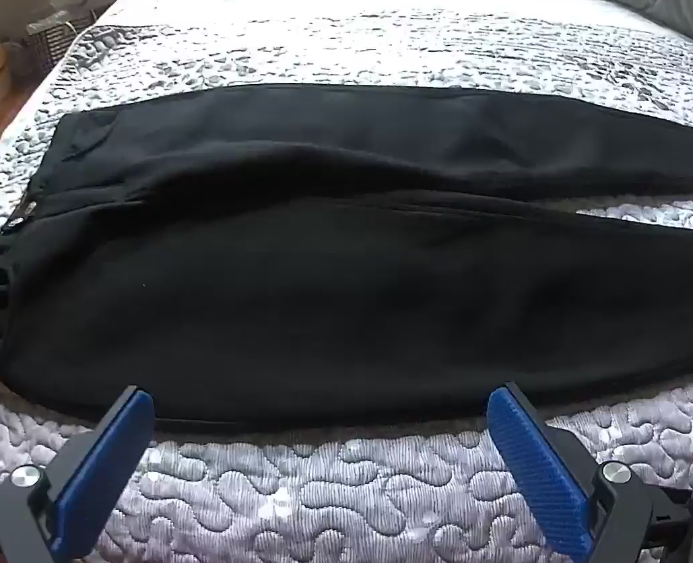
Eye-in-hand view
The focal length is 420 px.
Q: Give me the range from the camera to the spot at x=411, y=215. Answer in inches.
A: Approximately 12.0 in
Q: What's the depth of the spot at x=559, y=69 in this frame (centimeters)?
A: Approximately 45.5 cm
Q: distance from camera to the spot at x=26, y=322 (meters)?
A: Approximately 0.245 m
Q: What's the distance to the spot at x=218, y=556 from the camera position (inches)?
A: Approximately 7.5 in
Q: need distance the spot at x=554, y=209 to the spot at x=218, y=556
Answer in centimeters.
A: Approximately 35.5 cm
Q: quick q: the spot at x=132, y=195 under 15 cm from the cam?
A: No
